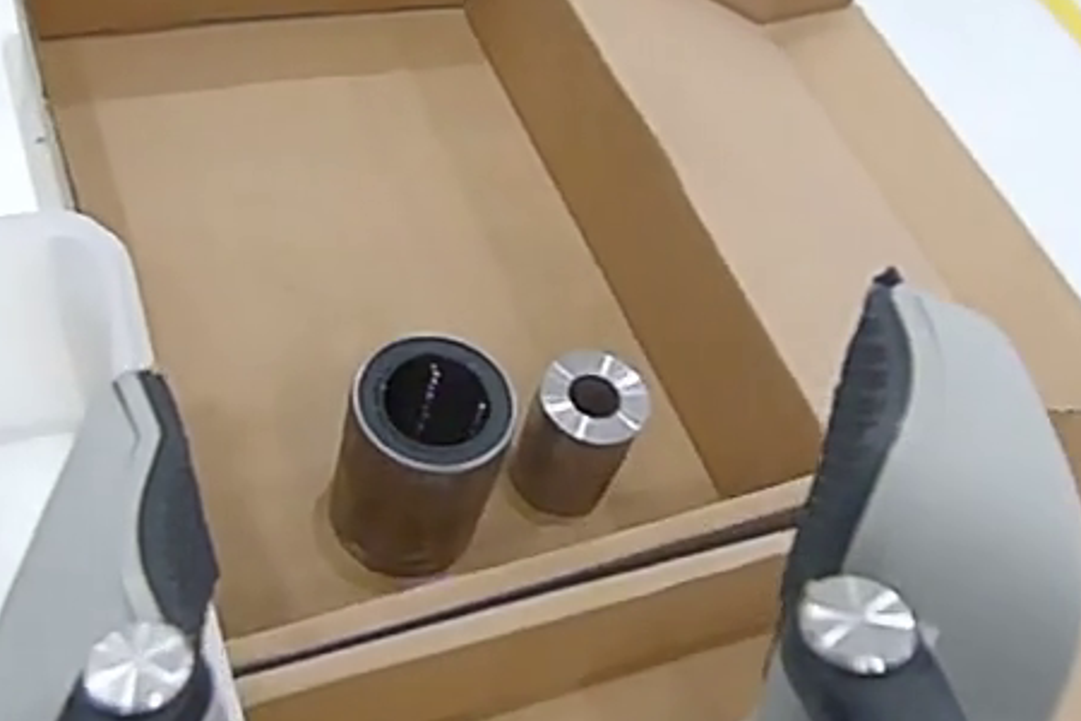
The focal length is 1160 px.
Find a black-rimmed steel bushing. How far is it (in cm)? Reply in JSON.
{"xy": [433, 404], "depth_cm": 36.9}
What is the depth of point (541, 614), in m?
0.32
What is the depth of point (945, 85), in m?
1.74
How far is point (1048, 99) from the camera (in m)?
1.80
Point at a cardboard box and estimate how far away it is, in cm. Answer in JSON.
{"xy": [349, 114], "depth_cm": 50.4}
